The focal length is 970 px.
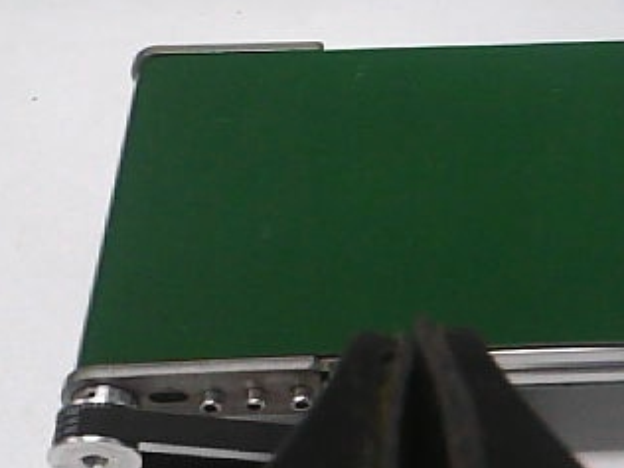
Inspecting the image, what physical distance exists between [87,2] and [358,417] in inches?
19.51

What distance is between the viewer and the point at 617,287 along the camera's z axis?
0.324 meters

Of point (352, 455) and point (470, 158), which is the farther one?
point (470, 158)

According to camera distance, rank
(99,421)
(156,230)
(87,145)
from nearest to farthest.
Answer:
(99,421), (156,230), (87,145)

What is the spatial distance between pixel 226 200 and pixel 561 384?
0.447ft

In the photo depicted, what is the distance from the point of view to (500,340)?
1.033 feet

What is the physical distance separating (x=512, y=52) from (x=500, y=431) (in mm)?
336

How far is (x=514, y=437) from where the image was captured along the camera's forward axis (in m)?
0.085

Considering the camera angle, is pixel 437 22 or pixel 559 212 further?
pixel 437 22

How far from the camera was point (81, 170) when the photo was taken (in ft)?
1.533

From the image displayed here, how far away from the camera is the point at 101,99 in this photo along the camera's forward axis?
0.497 m

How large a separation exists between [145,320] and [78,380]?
0.091 feet

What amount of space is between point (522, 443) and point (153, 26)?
478 millimetres

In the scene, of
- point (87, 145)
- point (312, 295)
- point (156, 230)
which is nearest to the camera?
point (312, 295)

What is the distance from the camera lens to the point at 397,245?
0.343 meters

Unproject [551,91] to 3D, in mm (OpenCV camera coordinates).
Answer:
(97, -58, 387)

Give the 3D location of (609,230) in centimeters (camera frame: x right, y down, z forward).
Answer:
(10.6, -0.1, 34.0)

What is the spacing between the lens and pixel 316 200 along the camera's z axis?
14.12 inches

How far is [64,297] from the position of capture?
0.423 meters

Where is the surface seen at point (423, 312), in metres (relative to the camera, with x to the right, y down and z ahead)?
(0.037, 0.026, 0.324)

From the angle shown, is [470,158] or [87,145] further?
[87,145]

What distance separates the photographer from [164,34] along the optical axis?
527mm

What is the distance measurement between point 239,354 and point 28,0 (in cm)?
31.6
